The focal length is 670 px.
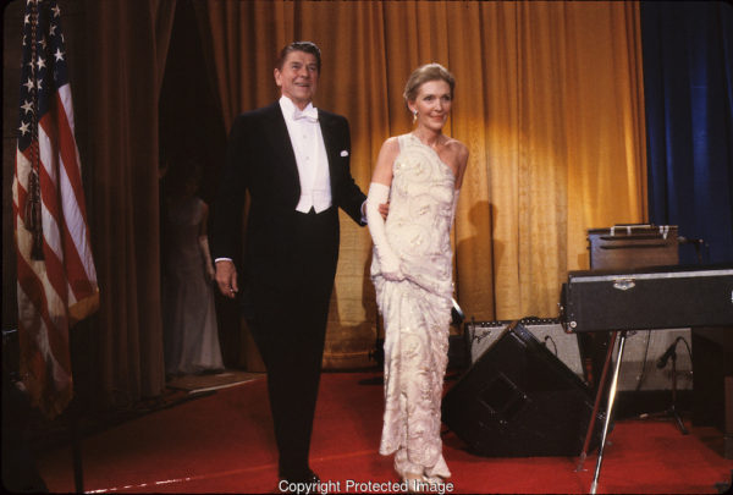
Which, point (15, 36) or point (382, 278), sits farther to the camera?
point (15, 36)

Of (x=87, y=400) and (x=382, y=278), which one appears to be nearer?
(x=382, y=278)

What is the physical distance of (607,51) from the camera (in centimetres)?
625

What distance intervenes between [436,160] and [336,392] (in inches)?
108

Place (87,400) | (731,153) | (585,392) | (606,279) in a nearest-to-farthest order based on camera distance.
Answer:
1. (606,279)
2. (585,392)
3. (87,400)
4. (731,153)

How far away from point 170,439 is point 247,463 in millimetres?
743

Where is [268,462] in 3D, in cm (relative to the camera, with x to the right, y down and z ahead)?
(-50, 108, 336)

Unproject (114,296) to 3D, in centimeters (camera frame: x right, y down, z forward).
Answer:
(-174, 34, 459)

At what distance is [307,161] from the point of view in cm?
286

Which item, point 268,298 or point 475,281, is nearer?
point 268,298

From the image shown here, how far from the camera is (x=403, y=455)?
9.52ft

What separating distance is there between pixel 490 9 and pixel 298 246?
14.5 ft

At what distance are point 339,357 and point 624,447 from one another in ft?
10.2

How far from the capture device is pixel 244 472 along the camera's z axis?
320 centimetres

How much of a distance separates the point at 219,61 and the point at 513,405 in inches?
168

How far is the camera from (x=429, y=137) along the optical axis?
116 inches

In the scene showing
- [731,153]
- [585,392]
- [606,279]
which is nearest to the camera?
[606,279]

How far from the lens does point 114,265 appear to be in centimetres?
459

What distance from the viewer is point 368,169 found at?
247 inches

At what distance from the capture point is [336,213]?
296cm

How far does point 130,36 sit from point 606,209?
14.3ft

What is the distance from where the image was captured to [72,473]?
324 centimetres

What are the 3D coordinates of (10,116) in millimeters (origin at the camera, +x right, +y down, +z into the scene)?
(-2409, -884, 4504)
